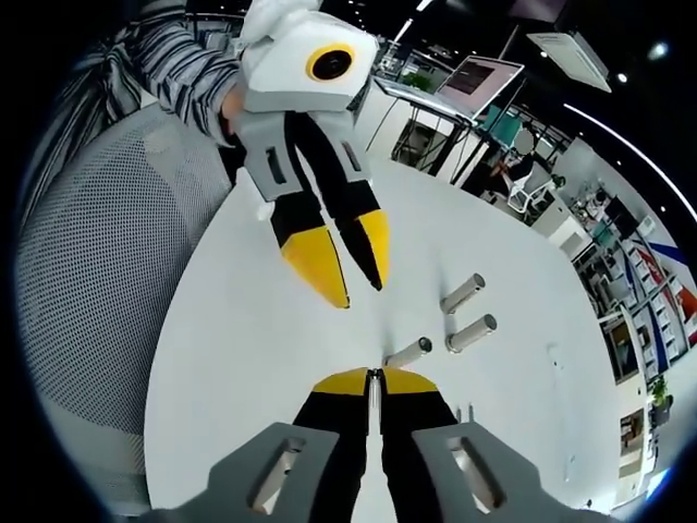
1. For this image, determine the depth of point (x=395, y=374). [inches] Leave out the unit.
4.1
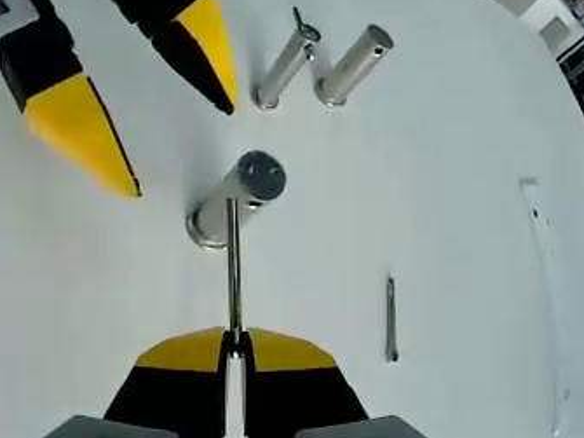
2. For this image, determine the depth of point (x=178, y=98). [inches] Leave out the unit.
7.7
